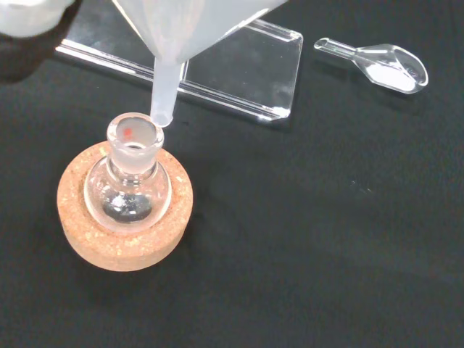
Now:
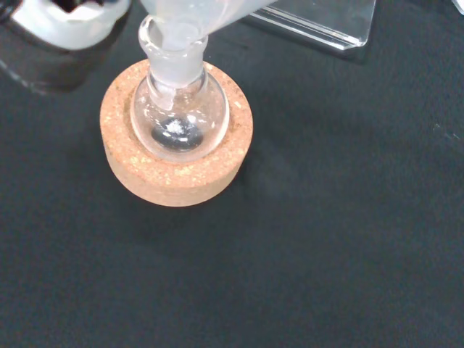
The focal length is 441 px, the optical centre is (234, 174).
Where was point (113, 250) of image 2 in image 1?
[72, 316]
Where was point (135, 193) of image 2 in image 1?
[91, 263]
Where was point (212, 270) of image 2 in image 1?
[162, 327]
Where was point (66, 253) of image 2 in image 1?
[29, 322]
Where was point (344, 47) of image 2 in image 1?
[271, 118]
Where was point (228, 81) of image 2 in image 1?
[170, 159]
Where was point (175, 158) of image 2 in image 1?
[125, 230]
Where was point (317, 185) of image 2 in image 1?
[253, 242]
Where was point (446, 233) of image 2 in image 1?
[364, 276]
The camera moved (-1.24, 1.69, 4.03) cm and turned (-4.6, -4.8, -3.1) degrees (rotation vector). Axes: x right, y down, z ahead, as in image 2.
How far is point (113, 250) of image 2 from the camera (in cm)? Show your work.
Same point in image 1: (72, 316)
Lens distortion: small
Corrected for the turn = (72, 316) rotated by (4.6, 4.8, 3.1) degrees = (110, 267)
Shift in y = 267 - 250 = 17 px
Pixels from centre = 267 - 174 = 93 px
Depth = (focal length · move down - pixels from centre · move ahead) / shift = (441 · 1.69 - 93 · 4.03) / 17 = (745.29 - 374.79) / 17 = 370.5 / 17 = 21.8 cm
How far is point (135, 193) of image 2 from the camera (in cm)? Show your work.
Same point in image 1: (91, 263)
Lens distortion: small
Corrected for the turn = (91, 263) rotated by (4.6, 4.8, 3.1) degrees = (129, 218)
Shift in y = 218 - 193 = 25 px
Pixels from centre = 218 - 174 = 44 px
Depth = (focal length · move down - pixels from centre · move ahead) / shift = (441 · 1.69 - 44 · 4.03) / 25 = (745.29 - 177.32) / 25 = 567.97 / 25 = 22.7 cm
